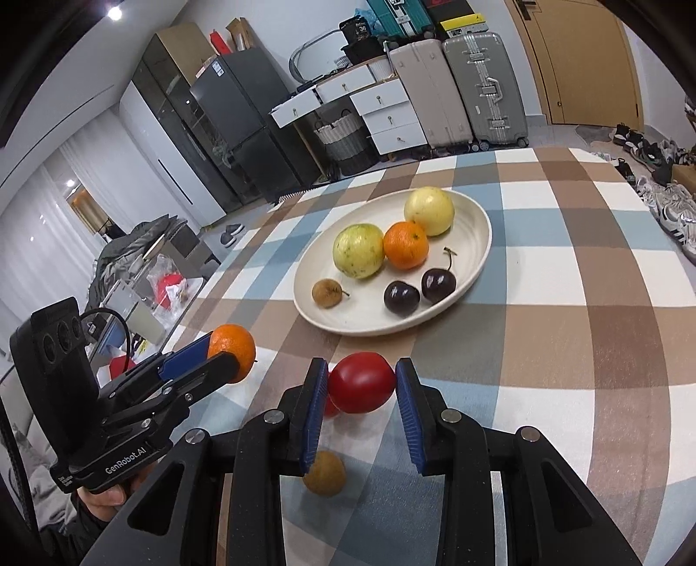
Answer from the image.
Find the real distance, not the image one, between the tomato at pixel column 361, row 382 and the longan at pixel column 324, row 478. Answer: 3.2 inches
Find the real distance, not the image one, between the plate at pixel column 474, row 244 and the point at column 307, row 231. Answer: 11.2 inches
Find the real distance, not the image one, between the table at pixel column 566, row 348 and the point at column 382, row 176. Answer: 16.9 inches
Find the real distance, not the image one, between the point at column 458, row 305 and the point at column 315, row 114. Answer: 93.0 inches
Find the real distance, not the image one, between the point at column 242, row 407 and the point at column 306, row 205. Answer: 16.7 inches
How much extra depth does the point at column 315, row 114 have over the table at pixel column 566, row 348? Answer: 67.9 inches
